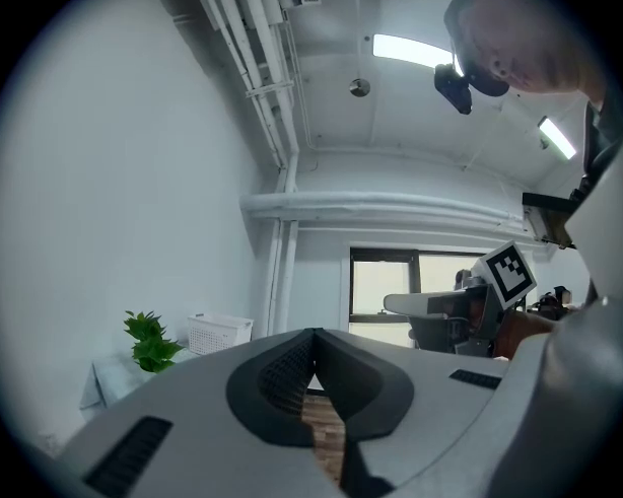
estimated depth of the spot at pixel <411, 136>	5.8 ft
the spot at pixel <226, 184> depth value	4.2 ft
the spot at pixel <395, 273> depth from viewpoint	6.4 ft
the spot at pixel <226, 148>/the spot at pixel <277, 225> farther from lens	the spot at pixel <277, 225>
